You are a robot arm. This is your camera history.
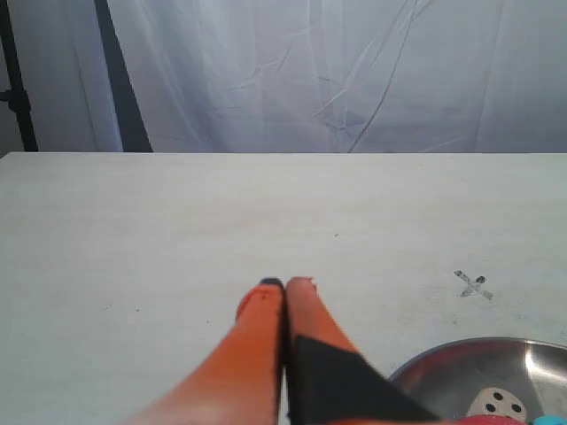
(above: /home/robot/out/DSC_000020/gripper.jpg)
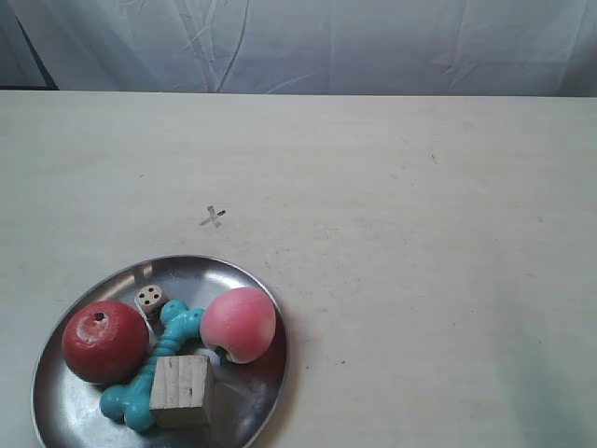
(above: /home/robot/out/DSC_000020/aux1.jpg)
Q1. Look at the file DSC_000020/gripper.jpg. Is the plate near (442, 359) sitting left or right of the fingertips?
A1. right

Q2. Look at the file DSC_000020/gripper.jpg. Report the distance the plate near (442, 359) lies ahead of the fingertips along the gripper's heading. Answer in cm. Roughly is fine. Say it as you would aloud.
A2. sixteen centimetres

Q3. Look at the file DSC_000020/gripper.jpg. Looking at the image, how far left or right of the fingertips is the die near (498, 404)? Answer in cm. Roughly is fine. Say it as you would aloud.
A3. right by thirteen centimetres

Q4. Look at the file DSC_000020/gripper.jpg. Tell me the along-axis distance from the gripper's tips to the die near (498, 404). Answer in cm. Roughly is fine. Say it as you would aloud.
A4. eleven centimetres

